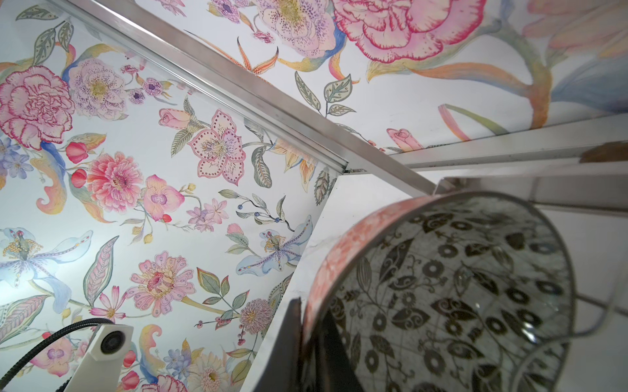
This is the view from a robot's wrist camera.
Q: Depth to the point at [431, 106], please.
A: 242 millimeters
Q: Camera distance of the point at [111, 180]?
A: 515 millimeters
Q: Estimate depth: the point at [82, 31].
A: 487 millimeters
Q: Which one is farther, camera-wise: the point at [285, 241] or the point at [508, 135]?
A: the point at [285, 241]
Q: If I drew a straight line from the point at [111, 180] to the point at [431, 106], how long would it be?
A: 659 millimeters
